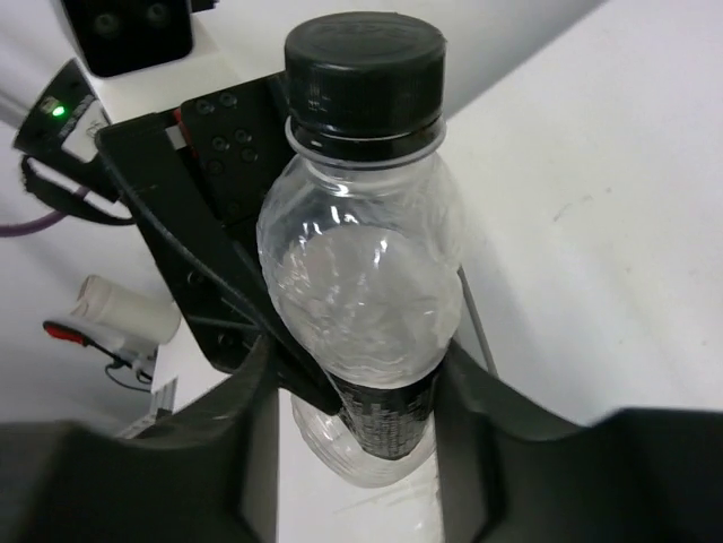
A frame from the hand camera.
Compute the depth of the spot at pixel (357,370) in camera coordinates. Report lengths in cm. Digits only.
11.4
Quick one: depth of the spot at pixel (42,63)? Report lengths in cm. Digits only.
62.0
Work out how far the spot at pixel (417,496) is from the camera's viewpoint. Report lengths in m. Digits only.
0.419
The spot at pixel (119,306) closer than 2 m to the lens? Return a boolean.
true
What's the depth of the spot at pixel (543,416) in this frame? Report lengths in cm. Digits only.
7.8
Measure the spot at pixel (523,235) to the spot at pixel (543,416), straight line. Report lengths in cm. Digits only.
42.9
